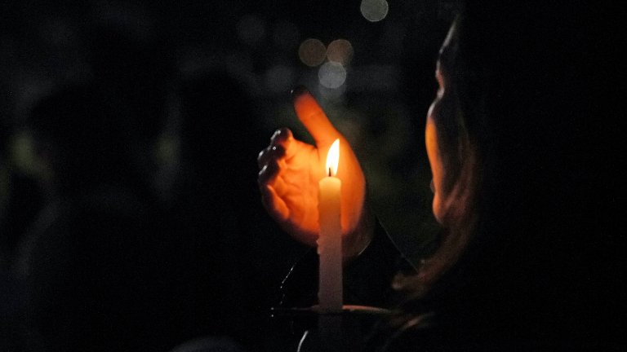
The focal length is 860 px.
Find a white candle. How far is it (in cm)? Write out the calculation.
Position in the image: (331, 235)
Edge pixels: (327, 312), (337, 139)
Span in the image = sqrt((337 - 327)^2 + (312 - 139)^2) = 173 px
True span: about 14.0 cm
Distance = focal length * true span / span in the image = 860 * 14.0 / 173 = 69.6 cm
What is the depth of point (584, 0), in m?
0.775
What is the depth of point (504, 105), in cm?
77.7
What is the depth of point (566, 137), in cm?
77.1
